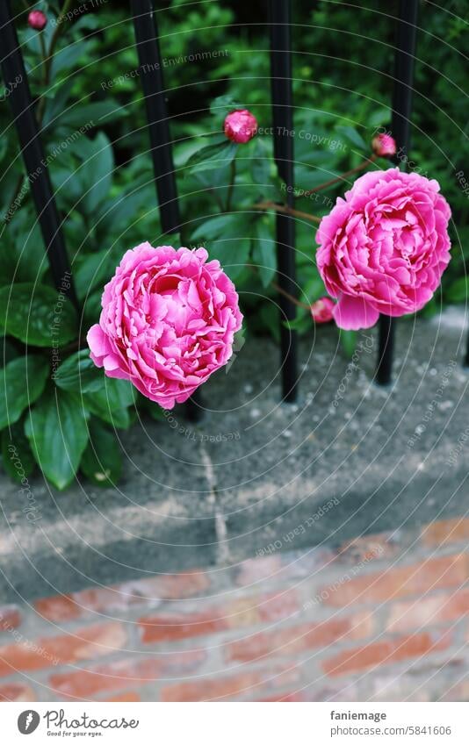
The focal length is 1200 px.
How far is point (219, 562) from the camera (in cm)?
126.4
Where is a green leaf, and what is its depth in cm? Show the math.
Position in the image: (57, 435)
Opposite edges: (55, 388), (60, 488)
Span in the image = √((60 − 55)² + (488 − 388)²) = 100 px
Actual span ≈ 9.9 cm
Depth = focal length × actual span / span in the image = 1200 × 9.9 / 100 = 118.8 cm
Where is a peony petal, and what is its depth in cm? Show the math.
Position in the image: (354, 313)
Opposite edges: (333, 309), (378, 318)
Span in the image = √((378 − 333)² + (318 − 309)²) = 46 px
Actual span ≈ 4.1 cm
Depth = focal length × actual span / span in the image = 1200 × 4.1 / 46 = 107.0 cm
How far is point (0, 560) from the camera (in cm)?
121.5
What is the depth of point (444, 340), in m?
1.358
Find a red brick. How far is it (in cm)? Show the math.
Position in the image: (124, 596)
Opposite edges: (38, 612), (208, 580)
Span in the image = √((208 − 38)² + (612 − 580)²) = 173 px
Actual span ≈ 18.4 cm
Depth = focal length × actual span / span in the image = 1200 × 18.4 / 173 = 127.6 cm
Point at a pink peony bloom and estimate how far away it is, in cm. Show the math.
Position in the image: (166, 322)
Opposite edges: (140, 390), (198, 248)
Span in the image = √((198 − 140)² + (390 − 248)²) = 153 px
Actual span ≈ 12.7 cm
Depth = focal length × actual span / span in the image = 1200 × 12.7 / 153 = 99.6 cm
